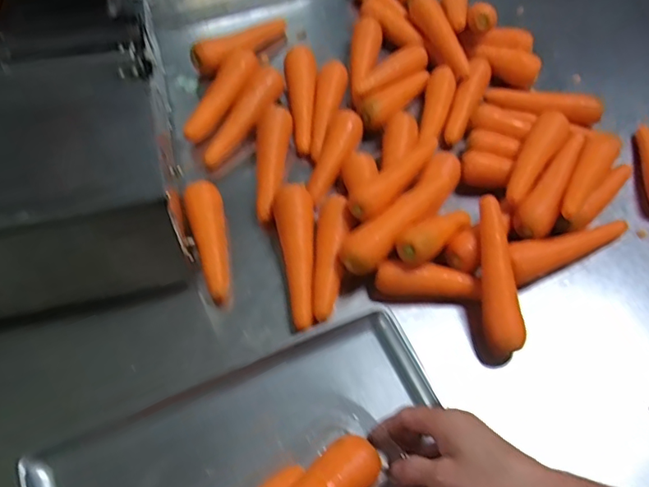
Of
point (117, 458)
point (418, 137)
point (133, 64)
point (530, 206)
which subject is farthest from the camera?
point (418, 137)

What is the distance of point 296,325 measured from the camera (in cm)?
60.6

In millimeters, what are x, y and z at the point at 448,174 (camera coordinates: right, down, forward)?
(161, -88, 691)

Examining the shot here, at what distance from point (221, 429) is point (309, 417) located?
76 mm

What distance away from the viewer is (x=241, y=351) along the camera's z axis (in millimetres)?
601

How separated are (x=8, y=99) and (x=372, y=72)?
47.5 centimetres

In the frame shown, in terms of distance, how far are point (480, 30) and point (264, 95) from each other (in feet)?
1.134

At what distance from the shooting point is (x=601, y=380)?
0.594 metres

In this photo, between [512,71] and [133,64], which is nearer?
[133,64]

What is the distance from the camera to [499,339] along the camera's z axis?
58.0 centimetres

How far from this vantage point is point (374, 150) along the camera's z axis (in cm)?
76.4

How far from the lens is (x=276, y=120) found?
2.433 feet

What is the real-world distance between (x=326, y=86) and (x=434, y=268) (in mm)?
337

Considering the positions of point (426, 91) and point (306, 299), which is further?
point (426, 91)

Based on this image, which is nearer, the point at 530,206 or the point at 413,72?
the point at 530,206

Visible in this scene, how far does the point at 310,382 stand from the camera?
18.61 inches

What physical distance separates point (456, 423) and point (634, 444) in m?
0.310

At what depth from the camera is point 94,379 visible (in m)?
0.580

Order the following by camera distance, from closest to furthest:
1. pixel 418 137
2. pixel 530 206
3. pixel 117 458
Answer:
1. pixel 117 458
2. pixel 530 206
3. pixel 418 137

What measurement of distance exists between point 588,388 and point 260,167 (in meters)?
0.486

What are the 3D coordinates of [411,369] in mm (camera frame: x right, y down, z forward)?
(78, 112, 460)

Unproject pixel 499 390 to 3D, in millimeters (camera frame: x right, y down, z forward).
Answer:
(206, 172, 604)

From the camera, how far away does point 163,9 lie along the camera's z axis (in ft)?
3.022
